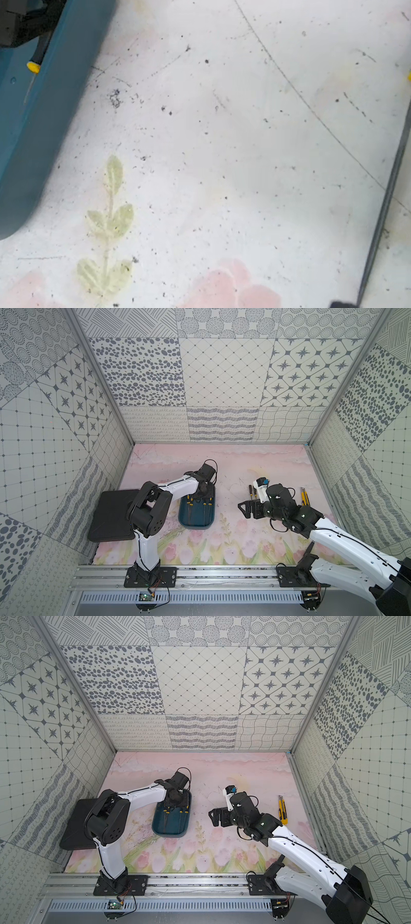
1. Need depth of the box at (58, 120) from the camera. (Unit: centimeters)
27.3 cm
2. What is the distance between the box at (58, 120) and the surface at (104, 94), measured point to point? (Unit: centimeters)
4.1 cm
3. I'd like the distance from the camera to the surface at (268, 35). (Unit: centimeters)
27.2 cm
